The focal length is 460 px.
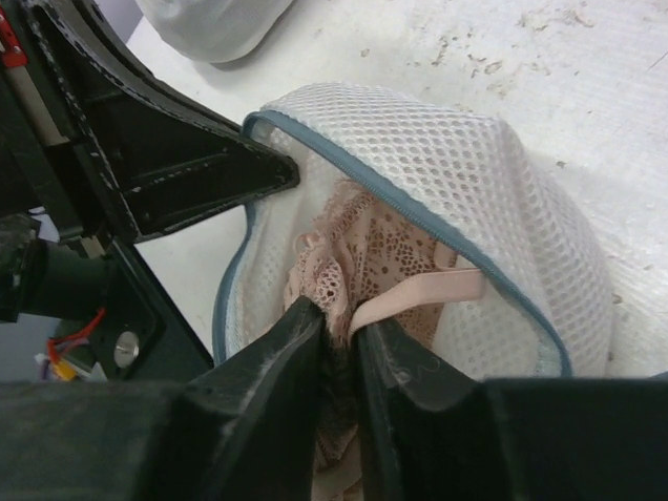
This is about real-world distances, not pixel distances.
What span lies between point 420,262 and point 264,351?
0.066m

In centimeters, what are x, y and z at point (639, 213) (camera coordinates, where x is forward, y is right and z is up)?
(19.9, 13.7, 1.7)

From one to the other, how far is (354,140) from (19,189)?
14.5cm

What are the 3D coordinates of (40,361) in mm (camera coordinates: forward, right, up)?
(446, -284, -108)

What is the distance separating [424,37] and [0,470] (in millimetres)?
319

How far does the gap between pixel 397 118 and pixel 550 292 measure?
0.254 feet

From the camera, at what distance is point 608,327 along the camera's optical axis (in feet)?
0.558

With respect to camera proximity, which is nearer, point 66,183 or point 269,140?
point 66,183

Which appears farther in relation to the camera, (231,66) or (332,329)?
(231,66)

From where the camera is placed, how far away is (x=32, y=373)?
453 mm

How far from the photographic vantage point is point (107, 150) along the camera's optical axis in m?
0.189

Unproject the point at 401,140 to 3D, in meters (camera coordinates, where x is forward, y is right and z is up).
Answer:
(0.140, 0.021, 0.034)

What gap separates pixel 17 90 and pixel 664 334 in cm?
26.8

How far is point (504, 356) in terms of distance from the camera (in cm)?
14.8

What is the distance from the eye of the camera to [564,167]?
22.3cm

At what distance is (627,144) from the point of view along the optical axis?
0.209m

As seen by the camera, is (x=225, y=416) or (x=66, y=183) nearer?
(x=225, y=416)

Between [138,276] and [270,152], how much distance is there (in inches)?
9.53

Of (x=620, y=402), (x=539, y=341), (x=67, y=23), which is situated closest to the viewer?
(x=620, y=402)

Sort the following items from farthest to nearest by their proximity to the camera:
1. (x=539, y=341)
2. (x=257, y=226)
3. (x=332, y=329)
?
(x=257, y=226) > (x=539, y=341) > (x=332, y=329)

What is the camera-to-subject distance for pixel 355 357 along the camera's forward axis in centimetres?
11.6

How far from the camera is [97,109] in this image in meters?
0.186

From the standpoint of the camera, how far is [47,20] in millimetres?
166
